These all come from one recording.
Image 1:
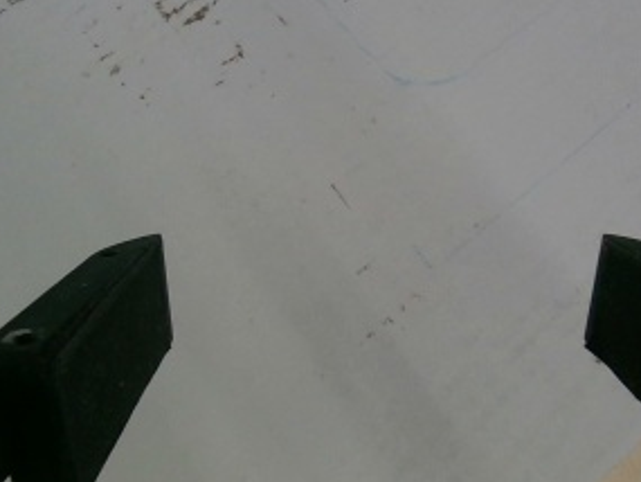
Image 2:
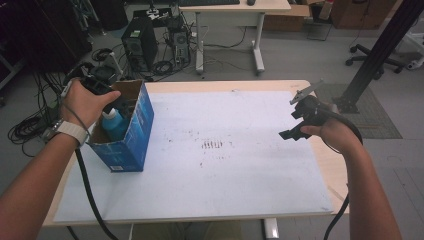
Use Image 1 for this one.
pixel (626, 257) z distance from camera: 8.2 cm.
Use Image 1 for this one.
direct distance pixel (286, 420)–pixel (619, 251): 17.8 cm.
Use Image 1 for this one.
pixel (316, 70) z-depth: 26.6 cm.
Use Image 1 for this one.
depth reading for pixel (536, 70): 26.6 cm.
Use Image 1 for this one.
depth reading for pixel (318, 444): 22.4 cm.
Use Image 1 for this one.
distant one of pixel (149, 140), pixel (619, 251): Pixel (149, 140).
